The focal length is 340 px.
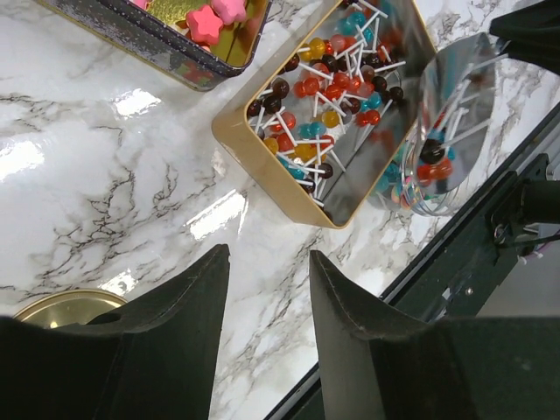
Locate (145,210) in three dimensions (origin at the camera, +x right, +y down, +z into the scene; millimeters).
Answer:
(-89, -2, 223)

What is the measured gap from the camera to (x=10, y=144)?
0.597ft

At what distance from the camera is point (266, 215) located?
27.4 cm

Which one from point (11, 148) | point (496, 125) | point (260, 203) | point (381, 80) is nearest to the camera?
point (11, 148)

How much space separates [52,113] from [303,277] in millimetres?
215

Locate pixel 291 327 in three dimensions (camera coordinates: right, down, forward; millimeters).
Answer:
(8, 98, 296)

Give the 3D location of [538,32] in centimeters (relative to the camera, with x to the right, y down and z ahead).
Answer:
(15.4, -10.9, 20.4)

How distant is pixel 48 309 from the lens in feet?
0.61

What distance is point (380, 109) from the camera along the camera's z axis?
327mm

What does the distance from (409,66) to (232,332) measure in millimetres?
288

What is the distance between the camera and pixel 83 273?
205 millimetres

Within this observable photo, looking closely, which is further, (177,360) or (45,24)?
(45,24)

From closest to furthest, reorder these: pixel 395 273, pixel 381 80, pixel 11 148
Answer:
pixel 11 148
pixel 381 80
pixel 395 273

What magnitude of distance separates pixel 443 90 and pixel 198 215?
18.0 cm

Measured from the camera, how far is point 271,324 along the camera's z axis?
0.932 ft

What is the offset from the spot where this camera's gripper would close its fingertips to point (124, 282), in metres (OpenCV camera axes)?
(-0.095, 0.025, 0.070)

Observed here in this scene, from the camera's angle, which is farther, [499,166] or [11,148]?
[499,166]

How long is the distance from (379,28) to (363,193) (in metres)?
0.16

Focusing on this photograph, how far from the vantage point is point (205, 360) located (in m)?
0.10

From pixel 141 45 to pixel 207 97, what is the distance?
0.06m

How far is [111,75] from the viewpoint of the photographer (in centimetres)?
20.6

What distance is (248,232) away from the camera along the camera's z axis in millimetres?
266

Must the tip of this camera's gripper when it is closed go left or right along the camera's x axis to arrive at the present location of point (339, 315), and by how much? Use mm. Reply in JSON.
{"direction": "right", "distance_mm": 19}

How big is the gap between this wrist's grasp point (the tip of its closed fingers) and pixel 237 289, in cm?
12.5

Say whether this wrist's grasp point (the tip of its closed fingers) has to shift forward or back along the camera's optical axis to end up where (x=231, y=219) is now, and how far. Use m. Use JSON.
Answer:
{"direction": "forward", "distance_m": 0.108}

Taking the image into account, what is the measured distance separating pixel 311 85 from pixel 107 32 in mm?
146

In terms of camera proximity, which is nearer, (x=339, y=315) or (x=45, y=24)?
(x=339, y=315)
